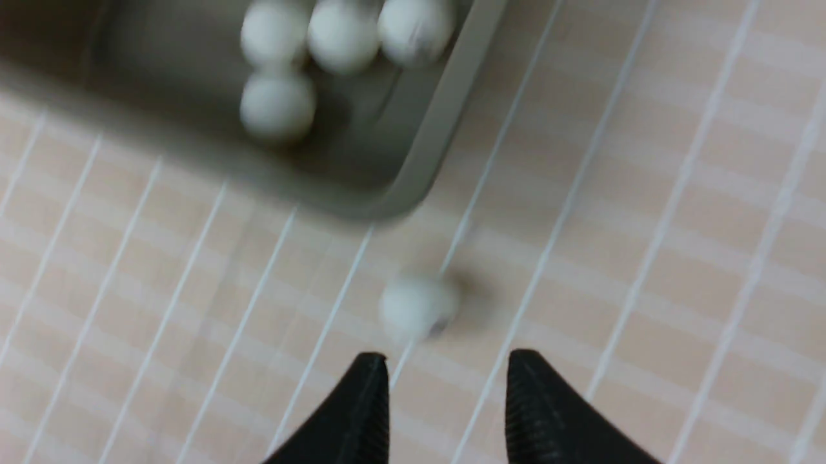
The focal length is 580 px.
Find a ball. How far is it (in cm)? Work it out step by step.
Location: (279, 91)
Endpoints: (239, 111), (316, 103)
Size in the image = √((316 − 239)² + (111 − 103)²) = 77 px
Real size ≈ 4.2 cm
Depth = focal length × real size ÷ size in the image = 580 × 4.2 ÷ 77 = 31.6 cm
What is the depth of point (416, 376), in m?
0.32
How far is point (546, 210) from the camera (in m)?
0.31
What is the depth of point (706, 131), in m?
0.30
